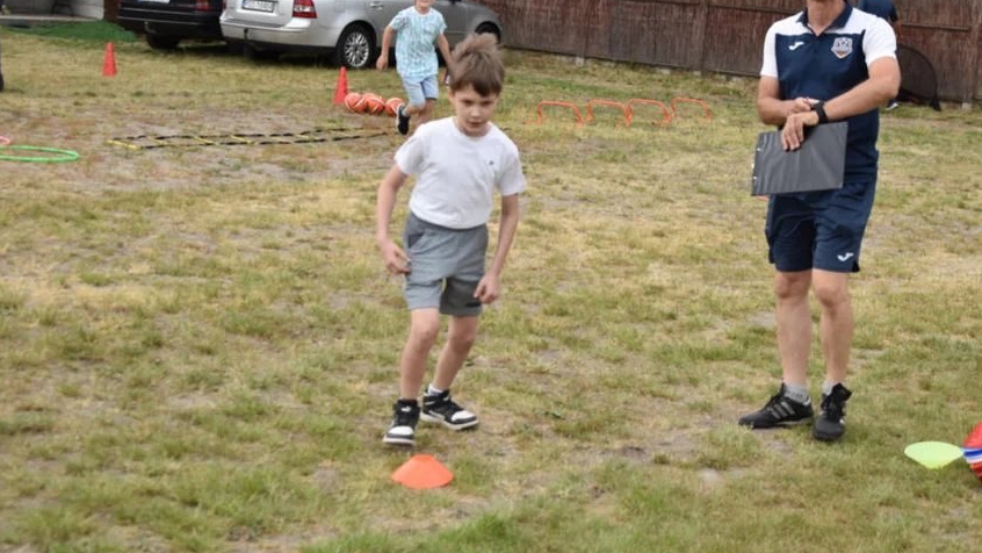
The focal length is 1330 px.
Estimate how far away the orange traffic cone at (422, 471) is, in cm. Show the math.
Opposite edges: (391, 475), (453, 475)
Real size across the view: about 22.4 cm
Apparent size = 453 - 391 = 62 px
Distance from the camera = focal length * real size / apparent size = 1330 * 22.4 / 62 = 480.5 cm
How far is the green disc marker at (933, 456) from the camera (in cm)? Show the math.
Opposite edges: (903, 452), (964, 456)
Real size across the view: about 23.9 cm
Apparent size = sqrt((964 - 903)^2 + (456 - 452)^2) = 61 px
Distance from the camera = focal length * real size / apparent size = 1330 * 23.9 / 61 = 521.1 cm
